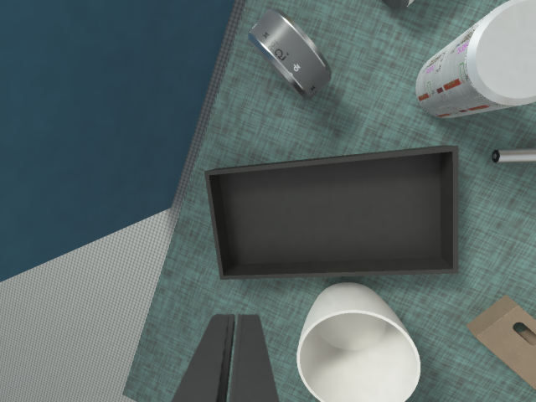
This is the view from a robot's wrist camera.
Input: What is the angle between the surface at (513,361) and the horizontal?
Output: Approximately 0°.
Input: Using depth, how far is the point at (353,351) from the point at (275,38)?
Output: Approximately 35.8 cm.
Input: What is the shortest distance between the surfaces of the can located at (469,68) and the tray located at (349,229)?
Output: Approximately 2.7 cm.
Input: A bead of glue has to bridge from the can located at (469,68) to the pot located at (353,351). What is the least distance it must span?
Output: Approximately 19.1 cm.
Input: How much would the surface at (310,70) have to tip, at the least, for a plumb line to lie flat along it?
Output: Approximately 47°.
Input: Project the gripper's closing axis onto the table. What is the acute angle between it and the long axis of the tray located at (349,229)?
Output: Approximately 7°.
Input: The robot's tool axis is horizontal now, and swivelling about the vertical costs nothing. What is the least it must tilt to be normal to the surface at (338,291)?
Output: Approximately 10°.
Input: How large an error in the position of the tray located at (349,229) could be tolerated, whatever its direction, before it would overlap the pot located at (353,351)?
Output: Approximately 1.7 cm.
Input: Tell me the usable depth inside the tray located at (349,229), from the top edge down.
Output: Approximately 3.3 cm.
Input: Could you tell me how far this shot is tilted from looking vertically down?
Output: Approximately 15°.
